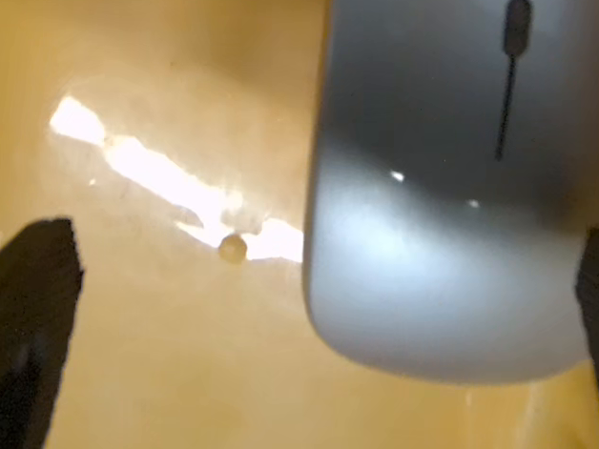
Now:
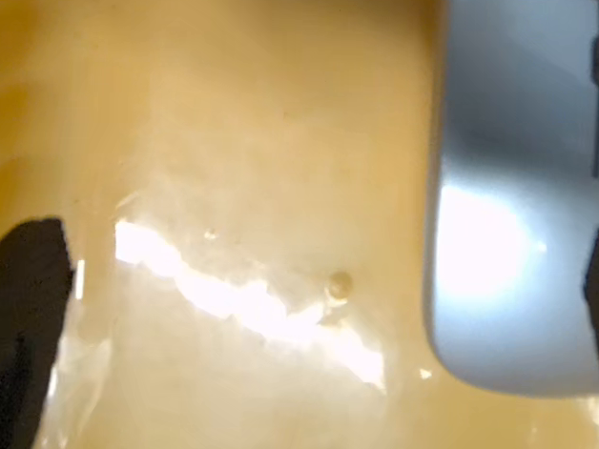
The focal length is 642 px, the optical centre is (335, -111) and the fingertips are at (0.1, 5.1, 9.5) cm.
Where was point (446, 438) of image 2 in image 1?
[344, 408]
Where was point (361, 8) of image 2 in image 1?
out of view
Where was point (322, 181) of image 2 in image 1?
[212, 138]
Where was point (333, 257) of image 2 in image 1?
[222, 220]
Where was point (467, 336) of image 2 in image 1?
[348, 317]
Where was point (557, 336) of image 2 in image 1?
[443, 323]
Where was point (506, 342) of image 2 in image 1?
[389, 325]
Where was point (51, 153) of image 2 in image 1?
out of view
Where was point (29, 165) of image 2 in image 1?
out of view
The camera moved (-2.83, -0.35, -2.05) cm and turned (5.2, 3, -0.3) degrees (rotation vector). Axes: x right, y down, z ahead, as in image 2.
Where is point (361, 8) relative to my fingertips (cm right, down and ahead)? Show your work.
Same point in image 1: out of view, so can't triangulate
Estimated depth ≈ 13.9 cm
Right of the camera ≈ 0.6 cm
Down from the camera ≈ 2.4 cm
From the fingertips = (right, down, depth) − fingertips = (0.6, 2.4, 13.9) − (0.1, 5.1, 9.5) = (0.5, -2.7, 4.4) cm
If I closed now, would that point be between the fingertips? no
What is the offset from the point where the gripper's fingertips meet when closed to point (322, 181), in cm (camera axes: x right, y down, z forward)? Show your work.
Same point in image 1: (212, 138)
Lens distortion: small
Corrected for the turn = (212, 138) rotated by (-5.2, -3, 0.3) degrees = (169, 210)
Parallax in x = 169 − 322 = -153 px
Pixels from centre = 169 − 335 = -166 px
Depth = (focal length × move right − pixels from centre × move ahead) ÷ parallax = (642 × (-2.83) − (-166) × (-2.05)) ÷ (-153) = (-1816.86 − 340.3) ÷ (-153) = -2157.16 ÷ (-153) = 14.1 cm
Right of the camera ≈ -0.3 cm
Down from the camera ≈ 6.0 cm
From the fingertips = (right, down, depth) − fingertips = (-0.3, 6.0, 14.1) − (0.1, 5.1, 9.5) = (-0.4, 0.9, 4.6) cm
If I closed now, would that point be between the fingertips? no
